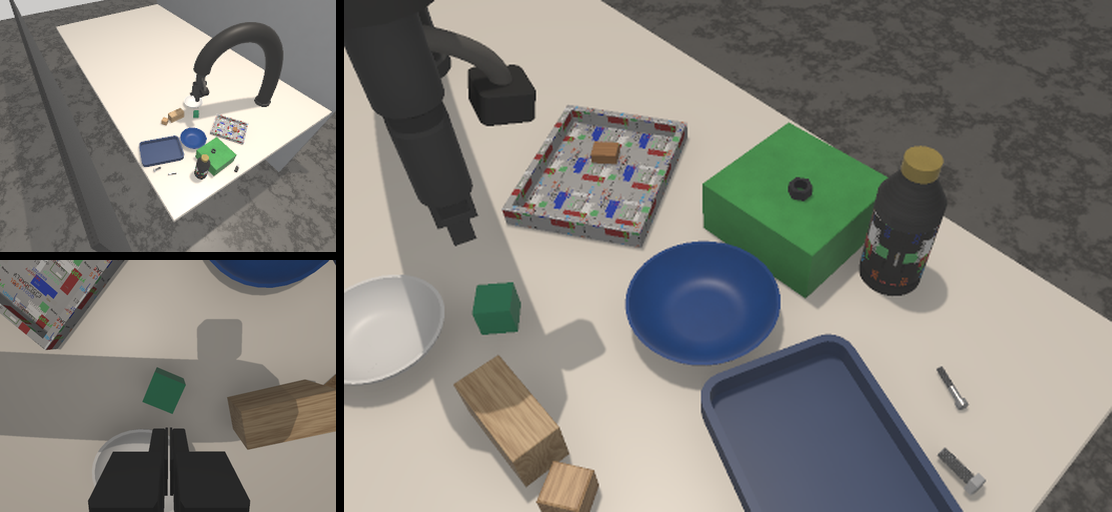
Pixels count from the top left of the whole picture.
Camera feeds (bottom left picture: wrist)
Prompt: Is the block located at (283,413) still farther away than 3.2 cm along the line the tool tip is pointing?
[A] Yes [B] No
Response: A

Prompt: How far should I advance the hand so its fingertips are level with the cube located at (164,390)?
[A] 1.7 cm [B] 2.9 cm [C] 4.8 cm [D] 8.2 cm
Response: D

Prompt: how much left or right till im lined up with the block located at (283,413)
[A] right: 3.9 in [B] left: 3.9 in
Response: A

